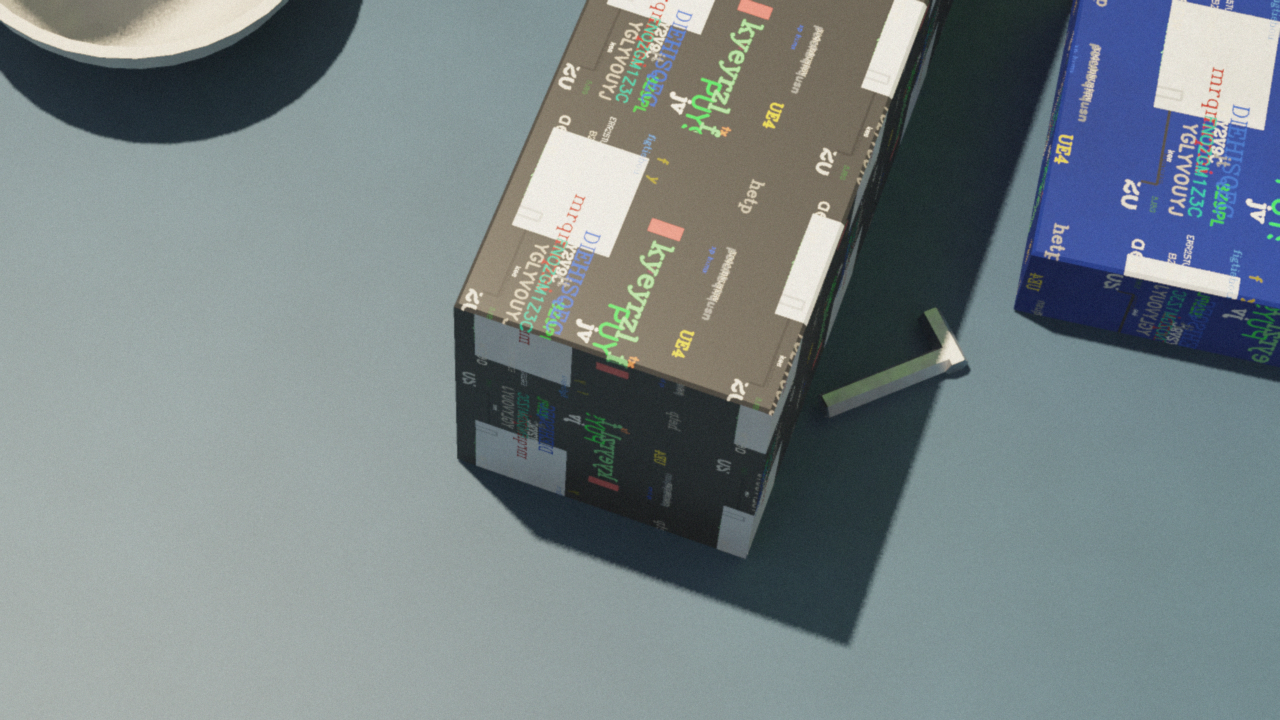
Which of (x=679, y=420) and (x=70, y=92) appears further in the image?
(x=70, y=92)

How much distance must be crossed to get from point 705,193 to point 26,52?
19.2 centimetres

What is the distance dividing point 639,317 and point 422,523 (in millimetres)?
91

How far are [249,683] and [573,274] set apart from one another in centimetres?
12.1

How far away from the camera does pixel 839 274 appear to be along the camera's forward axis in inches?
27.77

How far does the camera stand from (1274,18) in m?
0.751

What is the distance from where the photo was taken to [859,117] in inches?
26.70

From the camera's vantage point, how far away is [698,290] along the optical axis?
65.9cm

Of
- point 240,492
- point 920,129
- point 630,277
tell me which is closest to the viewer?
point 630,277

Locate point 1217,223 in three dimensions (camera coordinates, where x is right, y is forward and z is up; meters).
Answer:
(0.131, 0.727, 0.031)

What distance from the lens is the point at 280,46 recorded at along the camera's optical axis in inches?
30.32

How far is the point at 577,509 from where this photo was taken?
72.1 cm

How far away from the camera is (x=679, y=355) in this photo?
65.2 centimetres

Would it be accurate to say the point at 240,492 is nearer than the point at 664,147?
No

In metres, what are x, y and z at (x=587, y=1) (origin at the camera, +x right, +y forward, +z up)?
(-0.011, 0.688, 0.077)

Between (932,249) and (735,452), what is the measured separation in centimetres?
10.7

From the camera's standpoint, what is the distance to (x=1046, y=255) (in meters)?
0.722

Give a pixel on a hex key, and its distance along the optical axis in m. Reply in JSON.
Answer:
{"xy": [903, 371], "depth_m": 0.733}
